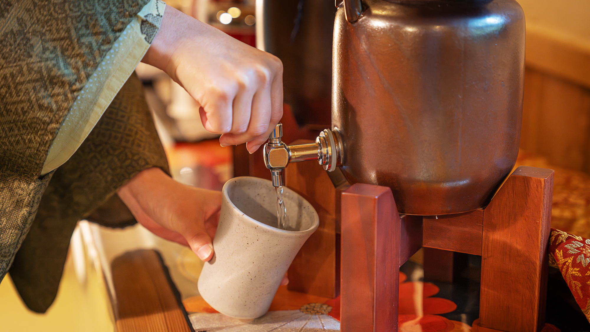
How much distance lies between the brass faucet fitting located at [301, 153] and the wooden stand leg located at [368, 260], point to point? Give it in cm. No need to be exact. 11 cm
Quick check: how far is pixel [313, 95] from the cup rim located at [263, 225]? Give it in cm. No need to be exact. 21 cm
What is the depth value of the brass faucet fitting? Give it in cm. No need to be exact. 55 cm
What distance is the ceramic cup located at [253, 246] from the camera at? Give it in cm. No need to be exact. 55 cm
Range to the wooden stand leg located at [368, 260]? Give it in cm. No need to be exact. 52 cm
